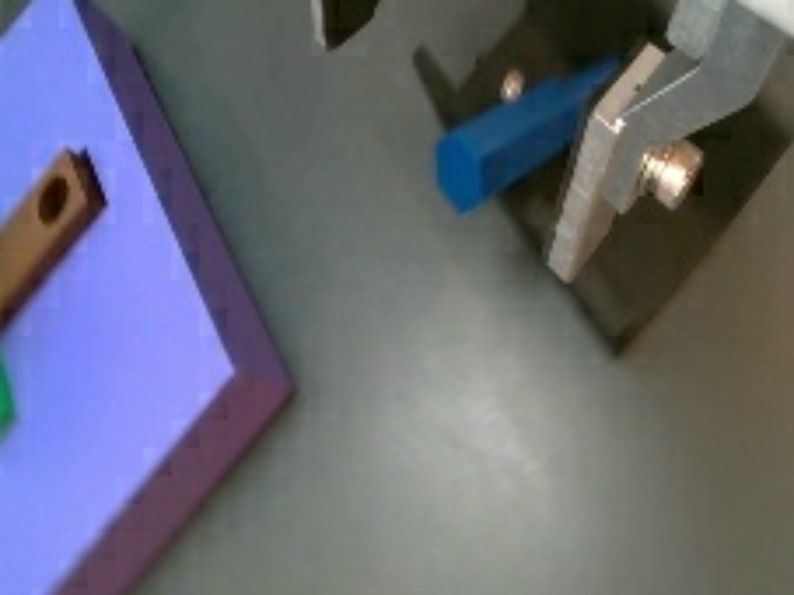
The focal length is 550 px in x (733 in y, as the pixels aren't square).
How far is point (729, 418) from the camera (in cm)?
21.1
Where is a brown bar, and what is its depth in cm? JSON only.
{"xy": [64, 204], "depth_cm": 27.5}
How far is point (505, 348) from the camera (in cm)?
24.4
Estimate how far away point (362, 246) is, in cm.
27.7
